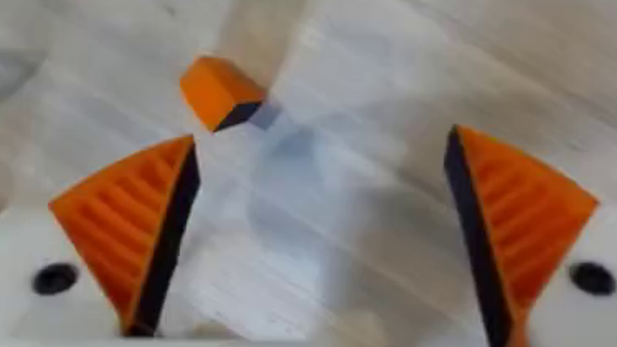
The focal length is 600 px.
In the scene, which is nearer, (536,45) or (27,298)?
(27,298)

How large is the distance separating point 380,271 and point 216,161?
12.0 cm

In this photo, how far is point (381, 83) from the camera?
14.02 inches

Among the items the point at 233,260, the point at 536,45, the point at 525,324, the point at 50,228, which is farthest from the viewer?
the point at 233,260

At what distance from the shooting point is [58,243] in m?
0.130

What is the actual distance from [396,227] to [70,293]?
269 millimetres

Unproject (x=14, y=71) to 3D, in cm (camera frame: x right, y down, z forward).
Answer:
(-18.4, -6.4, 37.3)

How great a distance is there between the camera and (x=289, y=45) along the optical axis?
14.07 inches

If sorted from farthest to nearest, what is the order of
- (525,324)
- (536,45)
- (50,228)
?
(536,45)
(50,228)
(525,324)

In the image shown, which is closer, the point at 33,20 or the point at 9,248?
the point at 9,248

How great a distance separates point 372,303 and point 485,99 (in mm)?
140

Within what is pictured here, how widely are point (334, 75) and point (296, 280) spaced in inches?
5.00

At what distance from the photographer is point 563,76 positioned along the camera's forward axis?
1.139ft

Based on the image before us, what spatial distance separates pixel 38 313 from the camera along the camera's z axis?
11.1 centimetres

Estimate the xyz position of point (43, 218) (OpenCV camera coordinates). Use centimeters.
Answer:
(-6.0, 1.0, 13.8)

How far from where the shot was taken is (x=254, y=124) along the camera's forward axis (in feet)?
1.198

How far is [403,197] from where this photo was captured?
1.194 ft

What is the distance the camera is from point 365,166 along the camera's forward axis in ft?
1.192

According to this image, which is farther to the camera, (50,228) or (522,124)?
(522,124)

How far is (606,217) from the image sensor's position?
5.41 inches

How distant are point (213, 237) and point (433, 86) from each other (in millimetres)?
161

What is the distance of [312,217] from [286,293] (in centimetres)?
5.0

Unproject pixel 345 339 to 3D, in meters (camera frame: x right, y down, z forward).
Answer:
(0.023, 0.101, 0.379)
